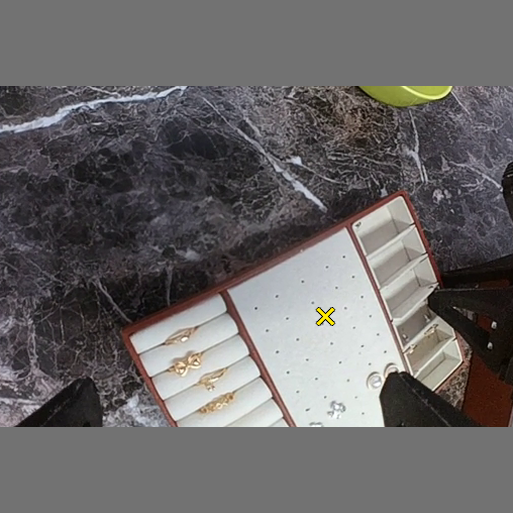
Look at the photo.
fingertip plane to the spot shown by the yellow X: 9cm
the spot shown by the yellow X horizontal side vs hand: right
